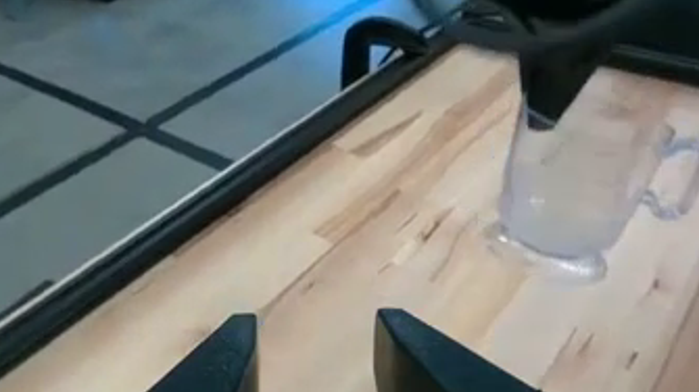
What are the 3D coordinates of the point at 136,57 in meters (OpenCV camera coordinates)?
(-0.909, -0.592, 2.806)

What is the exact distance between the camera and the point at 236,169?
1.923 feet

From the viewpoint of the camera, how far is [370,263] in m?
0.511

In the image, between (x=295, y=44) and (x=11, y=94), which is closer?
(x=11, y=94)

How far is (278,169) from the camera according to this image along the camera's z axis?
1.995 feet

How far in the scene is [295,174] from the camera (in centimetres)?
60.7

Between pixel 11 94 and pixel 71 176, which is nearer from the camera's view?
pixel 71 176

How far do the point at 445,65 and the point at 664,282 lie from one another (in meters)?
0.369

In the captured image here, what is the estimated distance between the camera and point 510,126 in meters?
0.678

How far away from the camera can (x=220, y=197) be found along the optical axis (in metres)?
0.557

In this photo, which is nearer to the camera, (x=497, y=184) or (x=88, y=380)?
(x=88, y=380)

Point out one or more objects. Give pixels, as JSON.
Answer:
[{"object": "small clear handled cup", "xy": [576, 190]}]

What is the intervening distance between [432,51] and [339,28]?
7.625ft

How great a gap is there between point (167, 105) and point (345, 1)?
122.1 cm

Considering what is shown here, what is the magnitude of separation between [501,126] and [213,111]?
188.9 centimetres

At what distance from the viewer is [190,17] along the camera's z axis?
3.166 m

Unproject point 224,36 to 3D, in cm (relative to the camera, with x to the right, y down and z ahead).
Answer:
(-56.2, -70.8, 298.4)

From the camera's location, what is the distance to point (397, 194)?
58.2 centimetres
